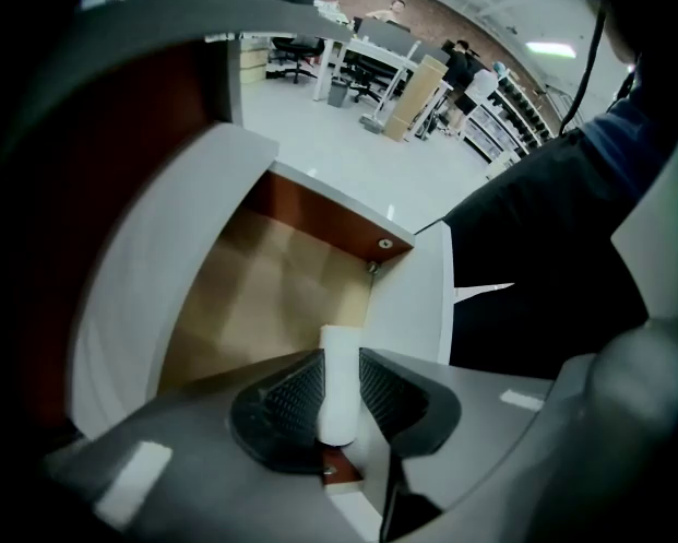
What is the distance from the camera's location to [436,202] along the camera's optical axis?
1227 millimetres

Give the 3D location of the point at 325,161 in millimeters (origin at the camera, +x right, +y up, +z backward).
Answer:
(-94, 791, -1044)

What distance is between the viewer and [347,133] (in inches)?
48.62

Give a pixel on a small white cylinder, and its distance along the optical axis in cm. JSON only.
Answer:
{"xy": [339, 388], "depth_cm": 10.2}

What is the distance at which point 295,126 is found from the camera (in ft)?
3.66

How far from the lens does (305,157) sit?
3.306ft

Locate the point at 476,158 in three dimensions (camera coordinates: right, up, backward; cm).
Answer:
(250.0, 203.3, -209.9)

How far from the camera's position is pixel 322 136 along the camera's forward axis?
1.14 m

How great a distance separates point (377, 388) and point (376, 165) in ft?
4.75

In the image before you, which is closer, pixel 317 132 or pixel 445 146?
pixel 317 132

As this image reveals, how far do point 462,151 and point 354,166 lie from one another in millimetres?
2444

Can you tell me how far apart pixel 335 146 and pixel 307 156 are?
290mm

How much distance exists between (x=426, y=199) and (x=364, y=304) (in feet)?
4.62

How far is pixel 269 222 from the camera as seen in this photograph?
133 millimetres

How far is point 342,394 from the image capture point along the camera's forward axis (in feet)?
0.33

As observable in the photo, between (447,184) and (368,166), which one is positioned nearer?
(368,166)

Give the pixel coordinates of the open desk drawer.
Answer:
(264, 307)

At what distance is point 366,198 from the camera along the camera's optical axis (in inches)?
40.38

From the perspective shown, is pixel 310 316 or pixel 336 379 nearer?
pixel 336 379
